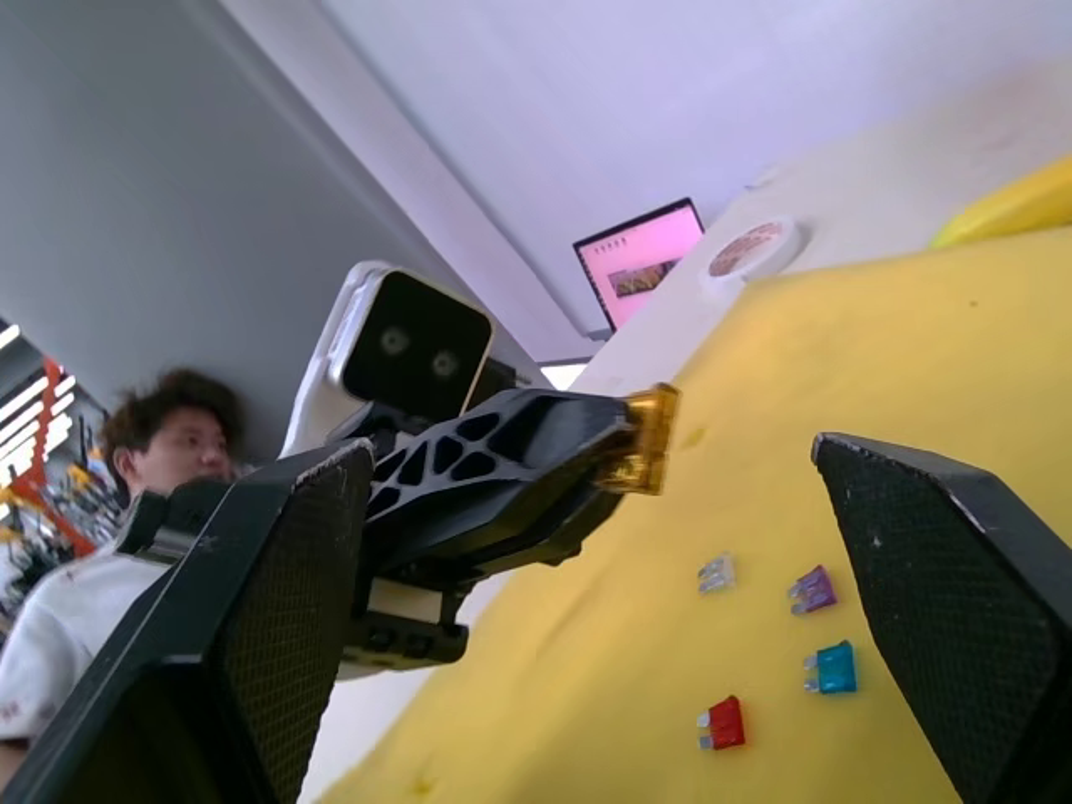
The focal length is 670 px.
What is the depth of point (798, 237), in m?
0.611
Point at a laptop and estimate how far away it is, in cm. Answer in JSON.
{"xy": [632, 263], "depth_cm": 120.0}
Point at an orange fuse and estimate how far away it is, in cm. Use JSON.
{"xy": [649, 436], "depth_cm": 10.9}
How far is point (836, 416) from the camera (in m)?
0.352
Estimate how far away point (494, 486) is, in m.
0.119
